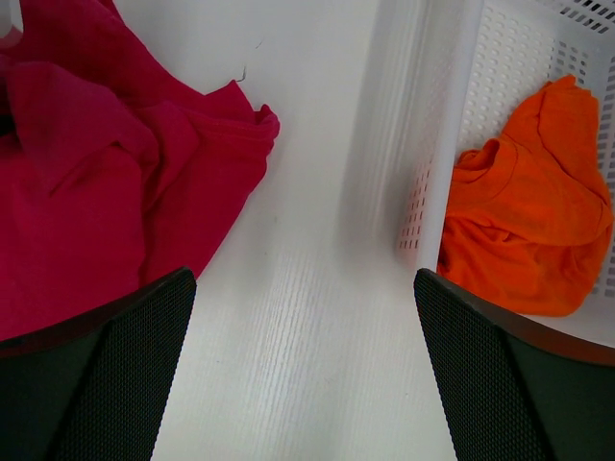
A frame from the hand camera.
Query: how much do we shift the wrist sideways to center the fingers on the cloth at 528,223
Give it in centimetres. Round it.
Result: 18 centimetres to the right or so.
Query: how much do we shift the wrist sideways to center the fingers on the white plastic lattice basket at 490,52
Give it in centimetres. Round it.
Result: 18 centimetres to the right or so.
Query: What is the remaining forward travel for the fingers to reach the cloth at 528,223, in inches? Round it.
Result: 5 inches more.
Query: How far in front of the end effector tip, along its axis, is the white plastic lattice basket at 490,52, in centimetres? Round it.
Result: About 28 centimetres.
